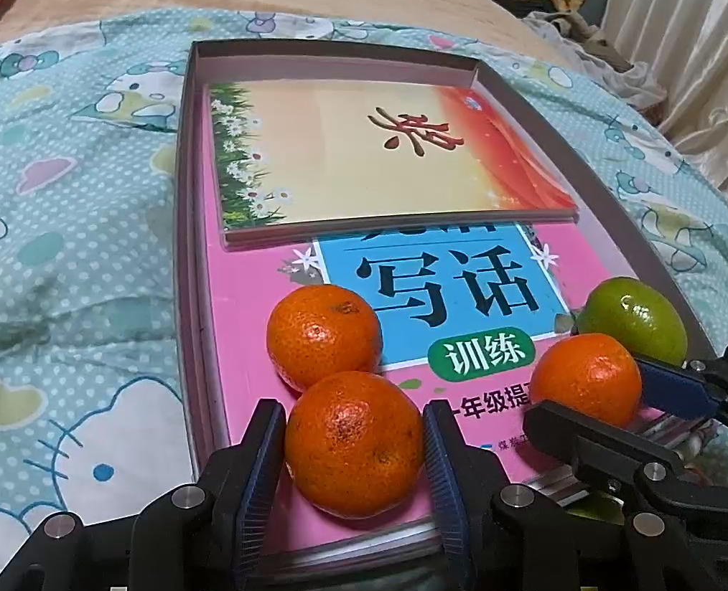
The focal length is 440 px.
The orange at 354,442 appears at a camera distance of 106 mm.
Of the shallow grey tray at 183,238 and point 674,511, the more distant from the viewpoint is the shallow grey tray at 183,238.
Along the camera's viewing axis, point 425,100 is 285 mm out.
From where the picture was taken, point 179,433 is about 135 mm away.
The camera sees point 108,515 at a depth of 110 mm.
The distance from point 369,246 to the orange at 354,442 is 111 mm.
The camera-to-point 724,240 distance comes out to 269 mm.
